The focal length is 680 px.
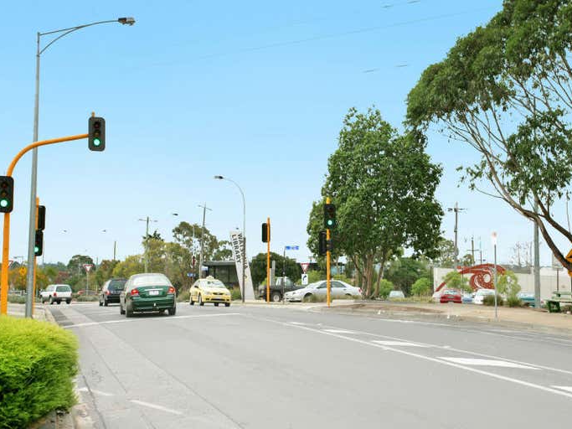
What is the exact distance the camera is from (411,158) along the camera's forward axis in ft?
123

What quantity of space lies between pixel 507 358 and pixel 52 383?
8.40 m

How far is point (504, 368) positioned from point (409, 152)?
28353 mm

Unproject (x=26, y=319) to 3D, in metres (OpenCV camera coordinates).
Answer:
(-2.77, 1.12, 7.30)

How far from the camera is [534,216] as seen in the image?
26.2 metres

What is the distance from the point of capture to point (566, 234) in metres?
25.5

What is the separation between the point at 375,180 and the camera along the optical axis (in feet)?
120

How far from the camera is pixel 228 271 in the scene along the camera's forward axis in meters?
70.4

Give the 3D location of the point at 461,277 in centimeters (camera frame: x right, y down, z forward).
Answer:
(1376, 495, 5279)

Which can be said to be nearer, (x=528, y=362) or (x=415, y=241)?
(x=528, y=362)

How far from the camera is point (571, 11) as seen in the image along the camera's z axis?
841 inches

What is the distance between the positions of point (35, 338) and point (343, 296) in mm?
40487

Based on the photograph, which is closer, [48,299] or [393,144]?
[393,144]

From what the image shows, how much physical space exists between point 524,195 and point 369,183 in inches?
508

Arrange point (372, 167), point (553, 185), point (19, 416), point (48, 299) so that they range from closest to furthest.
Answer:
1. point (19, 416)
2. point (553, 185)
3. point (372, 167)
4. point (48, 299)

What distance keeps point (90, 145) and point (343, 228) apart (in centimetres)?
1996

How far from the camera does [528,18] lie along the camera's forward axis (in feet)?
75.3

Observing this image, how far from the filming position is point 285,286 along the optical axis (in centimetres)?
5289

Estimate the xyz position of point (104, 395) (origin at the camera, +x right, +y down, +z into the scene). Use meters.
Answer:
(-2.26, 2.24, 8.48)

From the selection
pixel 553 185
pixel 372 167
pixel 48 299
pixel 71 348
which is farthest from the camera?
pixel 48 299

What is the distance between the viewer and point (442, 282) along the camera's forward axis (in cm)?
6290

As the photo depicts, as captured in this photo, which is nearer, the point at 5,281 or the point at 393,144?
the point at 5,281

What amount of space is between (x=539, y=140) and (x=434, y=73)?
558 centimetres
